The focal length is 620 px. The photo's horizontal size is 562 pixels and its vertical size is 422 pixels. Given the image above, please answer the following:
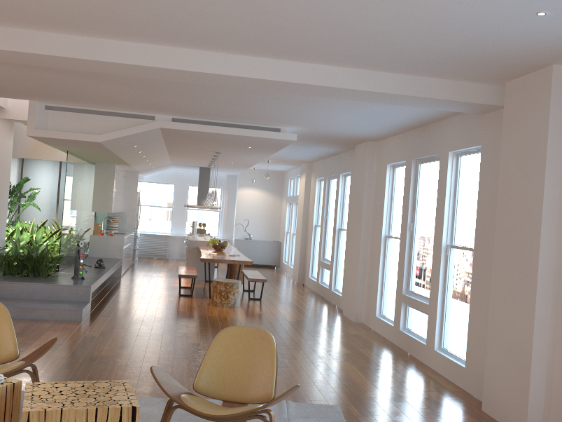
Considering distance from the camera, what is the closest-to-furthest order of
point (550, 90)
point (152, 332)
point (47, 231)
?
1. point (550, 90)
2. point (152, 332)
3. point (47, 231)

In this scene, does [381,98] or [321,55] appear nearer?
[321,55]

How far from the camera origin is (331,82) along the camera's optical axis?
5.17 metres

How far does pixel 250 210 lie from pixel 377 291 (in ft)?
30.6

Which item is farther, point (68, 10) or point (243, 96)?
point (243, 96)

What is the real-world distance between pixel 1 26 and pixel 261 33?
6.62 feet

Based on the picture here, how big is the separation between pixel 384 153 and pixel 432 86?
3520 mm

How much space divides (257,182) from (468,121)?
11766 mm

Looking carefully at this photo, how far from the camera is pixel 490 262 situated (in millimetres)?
5554

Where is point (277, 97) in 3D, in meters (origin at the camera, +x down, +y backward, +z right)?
(-1.15, -6.30, -0.03)

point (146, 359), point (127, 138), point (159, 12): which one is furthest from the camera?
point (127, 138)

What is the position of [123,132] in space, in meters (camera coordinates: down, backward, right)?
(-1.01, -7.98, -2.01)

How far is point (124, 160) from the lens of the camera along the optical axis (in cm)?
1111

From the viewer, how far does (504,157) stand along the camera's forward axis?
17.1 ft

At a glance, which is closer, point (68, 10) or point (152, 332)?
point (68, 10)

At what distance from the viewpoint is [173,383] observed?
3.94m

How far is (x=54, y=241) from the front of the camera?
34.7ft

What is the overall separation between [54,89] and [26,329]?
2.74 meters

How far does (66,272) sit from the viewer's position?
975 centimetres

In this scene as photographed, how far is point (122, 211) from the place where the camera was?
14.9 metres

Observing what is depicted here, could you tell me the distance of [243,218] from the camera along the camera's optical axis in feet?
57.9

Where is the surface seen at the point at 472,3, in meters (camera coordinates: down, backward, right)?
(-1.16, -3.46, 1.07)

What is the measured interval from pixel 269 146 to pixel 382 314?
9.77 ft
